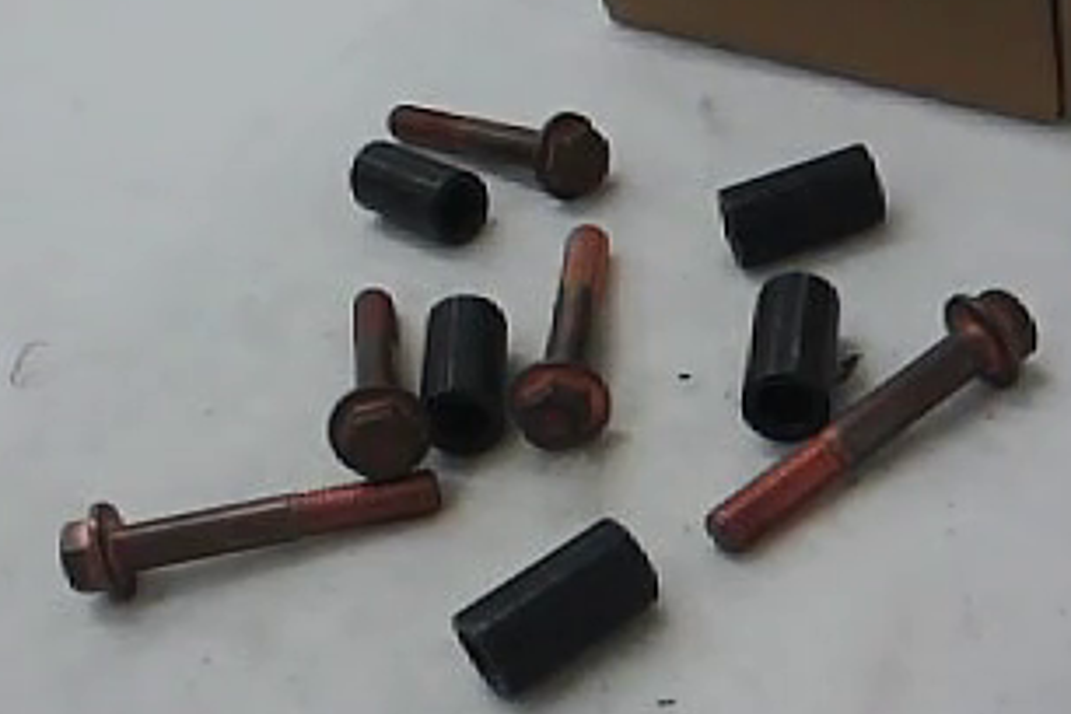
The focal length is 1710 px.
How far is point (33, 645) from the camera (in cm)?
34.6
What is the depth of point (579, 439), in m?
0.349
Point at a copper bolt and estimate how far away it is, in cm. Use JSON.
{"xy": [103, 547], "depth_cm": 34.1}
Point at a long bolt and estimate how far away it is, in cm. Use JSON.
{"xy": [992, 330], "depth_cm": 33.0}
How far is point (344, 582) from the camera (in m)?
0.339
